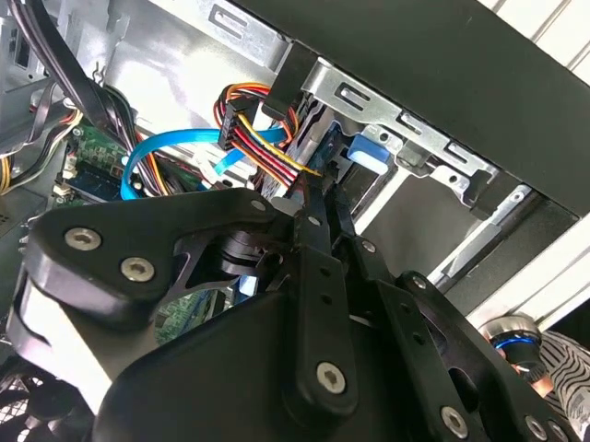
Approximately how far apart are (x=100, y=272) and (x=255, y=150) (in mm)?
101

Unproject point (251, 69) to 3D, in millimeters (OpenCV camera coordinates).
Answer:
(-33, -115, 281)

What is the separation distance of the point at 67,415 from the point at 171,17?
34.4 cm

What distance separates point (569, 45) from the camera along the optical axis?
275 mm

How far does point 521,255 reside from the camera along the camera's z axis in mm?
153

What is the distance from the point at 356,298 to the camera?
0.114 meters

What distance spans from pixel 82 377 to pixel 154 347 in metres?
0.013

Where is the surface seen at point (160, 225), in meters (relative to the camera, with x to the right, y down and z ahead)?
(-0.032, 0.002, 0.087)

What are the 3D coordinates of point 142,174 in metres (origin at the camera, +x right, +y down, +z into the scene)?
(-0.104, -0.030, 0.250)

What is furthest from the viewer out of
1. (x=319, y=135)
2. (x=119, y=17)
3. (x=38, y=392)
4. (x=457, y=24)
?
(x=38, y=392)

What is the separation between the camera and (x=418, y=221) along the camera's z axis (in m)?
0.232

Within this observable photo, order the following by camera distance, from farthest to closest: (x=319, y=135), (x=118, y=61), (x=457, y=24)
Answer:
(x=118, y=61), (x=319, y=135), (x=457, y=24)

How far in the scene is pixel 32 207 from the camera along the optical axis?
0.321 meters

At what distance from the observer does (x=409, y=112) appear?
0.128 meters

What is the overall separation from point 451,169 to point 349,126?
45mm

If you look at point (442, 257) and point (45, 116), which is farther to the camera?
point (45, 116)

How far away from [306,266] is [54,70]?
15.7 cm

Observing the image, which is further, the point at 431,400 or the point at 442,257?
the point at 442,257

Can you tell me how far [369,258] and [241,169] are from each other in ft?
0.685

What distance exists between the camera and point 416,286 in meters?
0.120

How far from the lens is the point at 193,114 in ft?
0.991

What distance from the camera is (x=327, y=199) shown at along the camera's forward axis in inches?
6.19
